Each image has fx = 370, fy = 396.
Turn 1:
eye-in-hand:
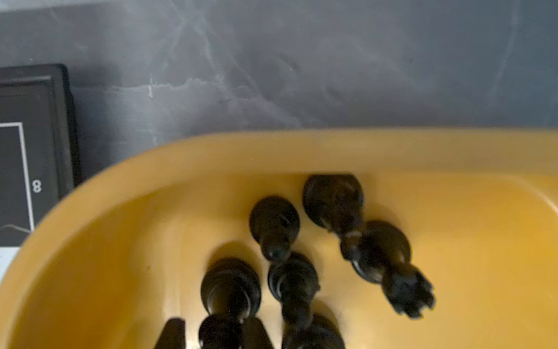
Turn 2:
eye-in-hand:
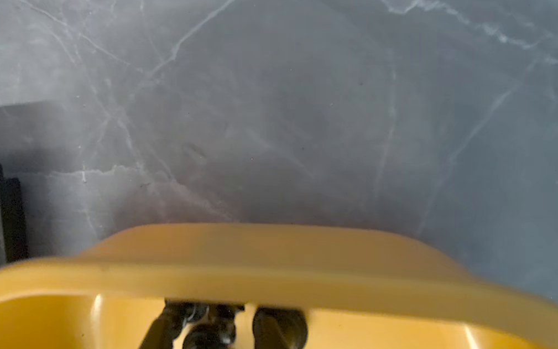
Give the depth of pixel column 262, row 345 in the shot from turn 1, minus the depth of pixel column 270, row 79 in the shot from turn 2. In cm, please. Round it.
-4

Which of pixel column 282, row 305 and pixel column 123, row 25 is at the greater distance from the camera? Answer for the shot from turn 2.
pixel column 123, row 25

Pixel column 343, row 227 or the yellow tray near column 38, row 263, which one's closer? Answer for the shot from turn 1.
yellow tray near column 38, row 263

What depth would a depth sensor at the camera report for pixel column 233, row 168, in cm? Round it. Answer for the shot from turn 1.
6

